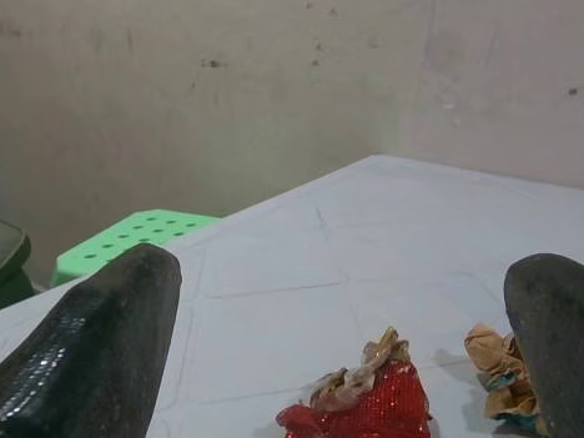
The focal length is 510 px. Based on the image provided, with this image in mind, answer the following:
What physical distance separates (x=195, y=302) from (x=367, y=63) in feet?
1.849

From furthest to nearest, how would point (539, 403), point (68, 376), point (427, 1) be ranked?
point (427, 1)
point (539, 403)
point (68, 376)

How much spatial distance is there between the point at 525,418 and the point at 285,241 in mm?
268

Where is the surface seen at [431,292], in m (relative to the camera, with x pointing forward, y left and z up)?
(0.381, -0.106, -0.056)

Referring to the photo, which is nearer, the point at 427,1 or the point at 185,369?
the point at 185,369

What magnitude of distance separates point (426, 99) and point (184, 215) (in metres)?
0.453

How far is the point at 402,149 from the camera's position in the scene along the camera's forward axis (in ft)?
2.664

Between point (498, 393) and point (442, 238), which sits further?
point (442, 238)

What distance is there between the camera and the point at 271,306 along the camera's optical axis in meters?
0.359

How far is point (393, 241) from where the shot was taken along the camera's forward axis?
1.545ft

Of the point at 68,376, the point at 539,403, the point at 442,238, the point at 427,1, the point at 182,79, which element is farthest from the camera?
the point at 182,79

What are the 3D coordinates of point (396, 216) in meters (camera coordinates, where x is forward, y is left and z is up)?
(0.540, -0.111, 0.003)

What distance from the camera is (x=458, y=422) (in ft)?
0.820

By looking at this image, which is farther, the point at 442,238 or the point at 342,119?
the point at 342,119

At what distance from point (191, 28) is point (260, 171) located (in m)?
0.282

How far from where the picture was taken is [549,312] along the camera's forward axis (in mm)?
84

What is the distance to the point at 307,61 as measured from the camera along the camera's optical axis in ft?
2.737

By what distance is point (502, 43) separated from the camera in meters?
0.686

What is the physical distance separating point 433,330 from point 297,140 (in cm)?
58.7

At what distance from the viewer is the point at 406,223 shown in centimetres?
51.9

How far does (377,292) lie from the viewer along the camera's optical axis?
0.380 meters

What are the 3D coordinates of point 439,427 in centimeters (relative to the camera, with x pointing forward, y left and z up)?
(24.7, -7.4, -10.4)
